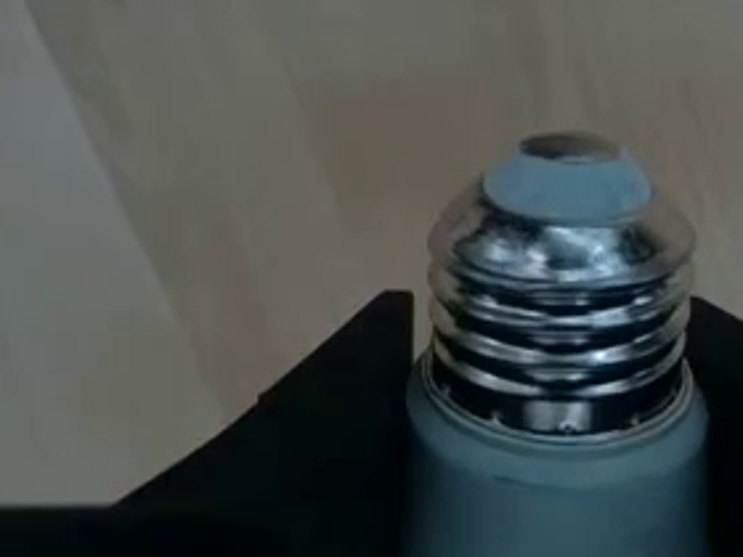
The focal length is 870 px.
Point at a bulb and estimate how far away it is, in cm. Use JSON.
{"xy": [558, 492], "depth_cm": 7.5}
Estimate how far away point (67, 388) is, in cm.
17.0
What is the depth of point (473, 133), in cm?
15.4
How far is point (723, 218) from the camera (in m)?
0.154
